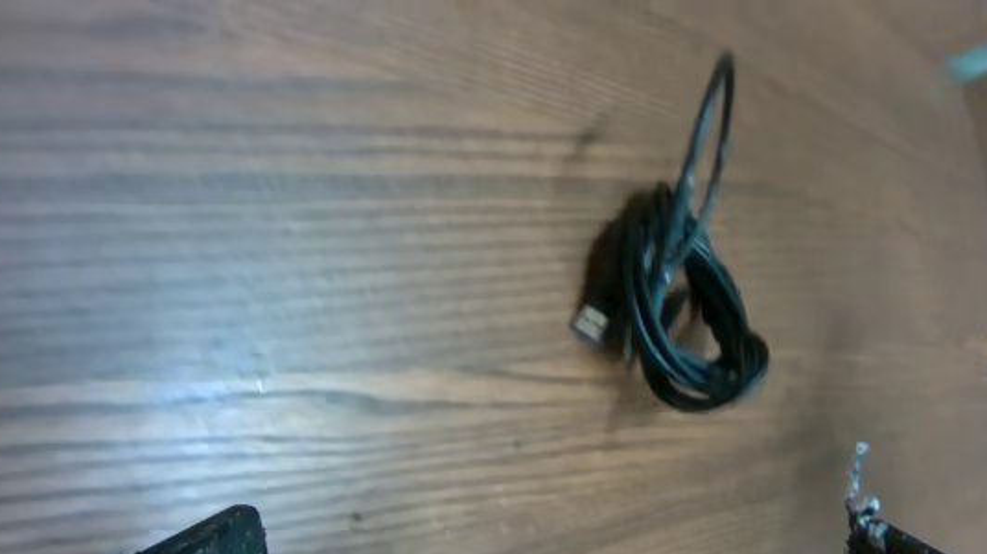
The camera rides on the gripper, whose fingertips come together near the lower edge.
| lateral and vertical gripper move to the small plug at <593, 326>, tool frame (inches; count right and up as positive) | 0.6, -1.9 |
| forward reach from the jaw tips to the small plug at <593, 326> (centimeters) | 18.0 |
